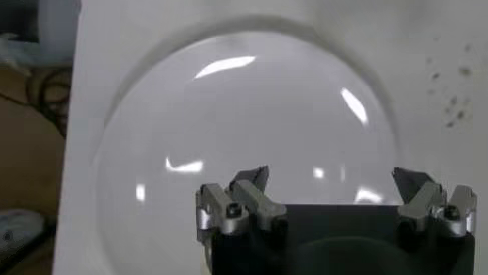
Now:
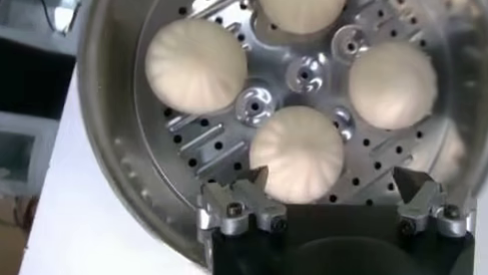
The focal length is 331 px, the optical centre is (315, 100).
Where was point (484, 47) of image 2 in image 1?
out of view
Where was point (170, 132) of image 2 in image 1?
out of view
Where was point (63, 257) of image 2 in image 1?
out of view
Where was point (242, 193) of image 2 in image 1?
on the gripper
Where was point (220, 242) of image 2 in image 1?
on the gripper
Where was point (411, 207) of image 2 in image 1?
on the gripper
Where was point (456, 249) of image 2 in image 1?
on the gripper
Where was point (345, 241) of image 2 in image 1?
on the gripper
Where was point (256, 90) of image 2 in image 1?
out of view
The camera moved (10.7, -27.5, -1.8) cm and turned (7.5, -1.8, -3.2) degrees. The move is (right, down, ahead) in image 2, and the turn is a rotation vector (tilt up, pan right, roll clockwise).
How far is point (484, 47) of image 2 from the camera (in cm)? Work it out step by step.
In image 1: out of view, so can't triangulate
Estimated depth ≈ 25.5 cm
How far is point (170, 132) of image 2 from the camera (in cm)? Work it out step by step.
In image 1: out of view, so can't triangulate
Estimated depth ≈ 27.9 cm
